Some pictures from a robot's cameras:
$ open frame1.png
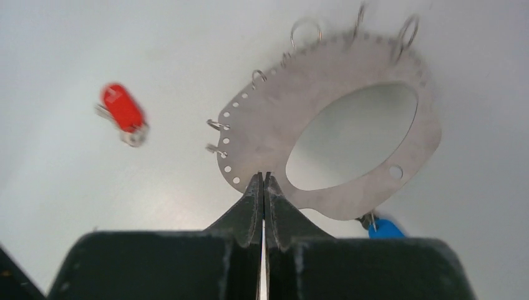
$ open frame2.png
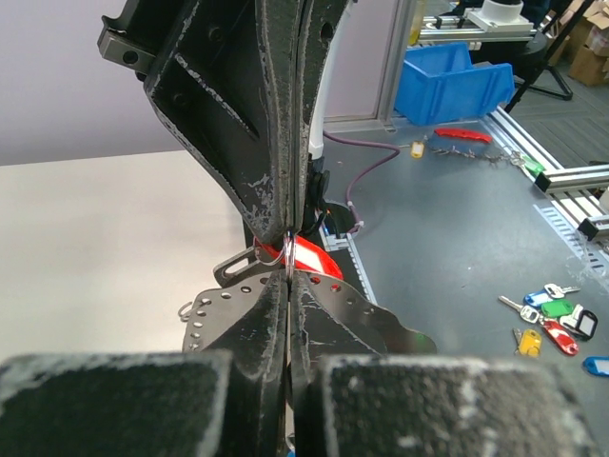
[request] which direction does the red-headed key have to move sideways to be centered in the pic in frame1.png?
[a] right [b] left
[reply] [a] right
